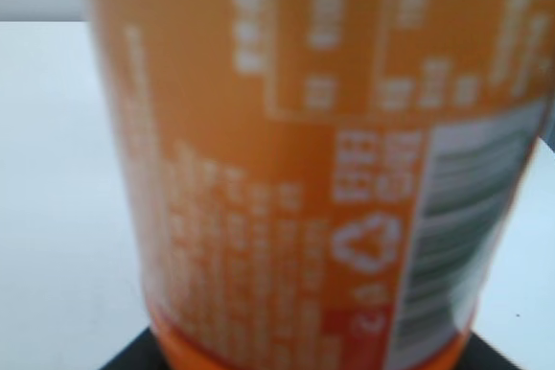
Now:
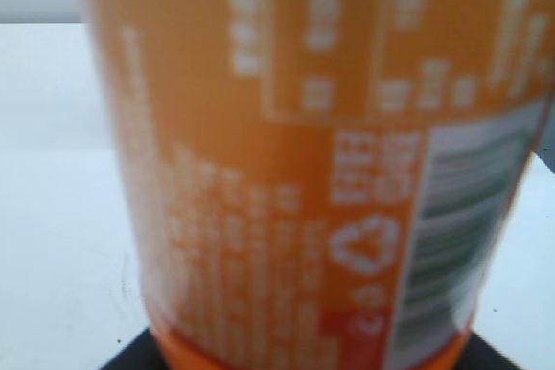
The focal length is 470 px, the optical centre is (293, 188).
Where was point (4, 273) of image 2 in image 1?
[29, 267]
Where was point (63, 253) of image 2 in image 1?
[87, 249]
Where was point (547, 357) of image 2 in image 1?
out of view
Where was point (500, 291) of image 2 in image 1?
[523, 297]
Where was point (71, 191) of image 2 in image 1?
[94, 187]
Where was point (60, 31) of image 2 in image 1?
[83, 29]
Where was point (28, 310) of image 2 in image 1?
[52, 303]
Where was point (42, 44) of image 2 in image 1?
[65, 43]
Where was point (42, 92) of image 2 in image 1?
[66, 90]
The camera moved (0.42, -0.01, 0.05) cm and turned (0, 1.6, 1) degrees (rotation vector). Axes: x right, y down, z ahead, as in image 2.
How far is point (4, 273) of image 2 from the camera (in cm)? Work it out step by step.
Same point in image 1: (29, 267)
Lens distortion: small
With the camera's turn undone = (29, 267) rotated by (0, -1.6, -1) degrees = (13, 273)
Disparity in x = 13 − 4 = 9 px, too small to triangulate
Depth by eye ≈ 23.7 cm
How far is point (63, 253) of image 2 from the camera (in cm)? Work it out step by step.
Same point in image 1: (87, 249)
Lens distortion: small
With the camera's turn undone = (87, 249) rotated by (0, -1.6, -1) degrees = (72, 254)
Disparity in x = 72 − 63 = 9 px, too small to triangulate
Depth by eye ≈ 25.0 cm
